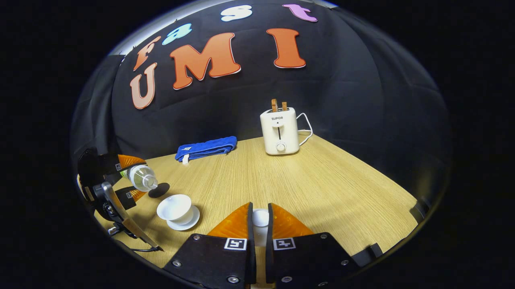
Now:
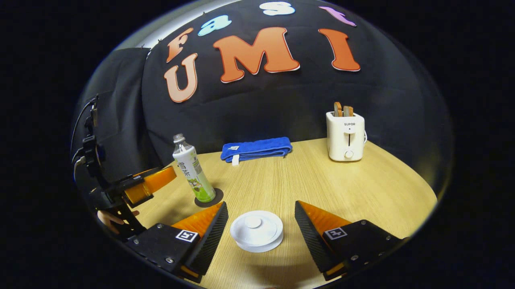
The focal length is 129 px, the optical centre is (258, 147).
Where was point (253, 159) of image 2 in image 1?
[200, 158]
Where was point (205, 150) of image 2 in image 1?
[165, 152]
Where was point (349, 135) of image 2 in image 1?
[278, 128]
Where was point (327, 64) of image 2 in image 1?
[269, 64]
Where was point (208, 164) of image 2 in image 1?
[165, 164]
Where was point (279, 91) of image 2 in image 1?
[223, 94]
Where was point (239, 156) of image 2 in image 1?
[189, 155]
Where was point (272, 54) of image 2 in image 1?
[217, 60]
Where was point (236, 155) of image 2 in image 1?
[186, 155]
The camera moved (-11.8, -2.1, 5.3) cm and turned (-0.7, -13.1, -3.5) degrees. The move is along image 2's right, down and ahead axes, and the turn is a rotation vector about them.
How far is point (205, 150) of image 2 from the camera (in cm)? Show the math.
Same point in image 1: (165, 152)
Lens distortion: too large to triangulate
Depth by eye ≈ 77.3 cm
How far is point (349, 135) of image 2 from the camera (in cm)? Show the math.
Same point in image 1: (278, 128)
Lens distortion: too large to triangulate
Depth by eye ≈ 31.9 cm
